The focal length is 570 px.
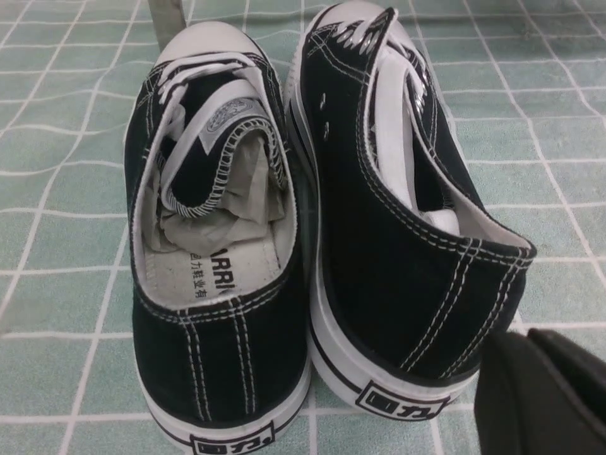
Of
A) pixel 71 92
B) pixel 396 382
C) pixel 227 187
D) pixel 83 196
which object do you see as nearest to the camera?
pixel 396 382

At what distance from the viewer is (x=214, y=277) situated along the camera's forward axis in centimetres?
24.4

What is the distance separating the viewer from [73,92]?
0.401 meters

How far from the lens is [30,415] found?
8.97 inches

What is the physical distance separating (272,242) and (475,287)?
11.0 centimetres

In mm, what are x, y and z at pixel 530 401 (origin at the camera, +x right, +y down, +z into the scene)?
(36, 28, 91)

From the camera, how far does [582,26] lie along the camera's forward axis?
1.516 ft

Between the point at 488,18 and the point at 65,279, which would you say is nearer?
the point at 65,279

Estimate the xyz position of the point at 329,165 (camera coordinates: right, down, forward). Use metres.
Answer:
(0.010, -0.025, 0.226)

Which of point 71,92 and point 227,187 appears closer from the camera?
point 227,187

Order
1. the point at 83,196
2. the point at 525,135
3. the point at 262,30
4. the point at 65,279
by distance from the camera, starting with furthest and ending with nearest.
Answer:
the point at 262,30 > the point at 525,135 > the point at 83,196 > the point at 65,279

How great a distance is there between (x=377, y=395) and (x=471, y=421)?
55mm

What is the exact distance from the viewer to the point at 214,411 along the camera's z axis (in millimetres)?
191

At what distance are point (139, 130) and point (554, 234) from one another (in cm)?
21.6

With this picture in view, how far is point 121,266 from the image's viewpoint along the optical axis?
0.284 metres

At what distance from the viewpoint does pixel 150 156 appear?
22.1cm

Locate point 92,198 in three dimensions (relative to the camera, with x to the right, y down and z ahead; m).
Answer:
(-0.118, -0.016, 0.321)

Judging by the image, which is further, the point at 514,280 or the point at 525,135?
the point at 525,135

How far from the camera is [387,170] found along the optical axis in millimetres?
205

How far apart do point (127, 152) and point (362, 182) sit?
0.150 meters

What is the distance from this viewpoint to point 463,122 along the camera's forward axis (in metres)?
0.368

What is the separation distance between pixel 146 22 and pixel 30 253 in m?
0.261

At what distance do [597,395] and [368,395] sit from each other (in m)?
0.109
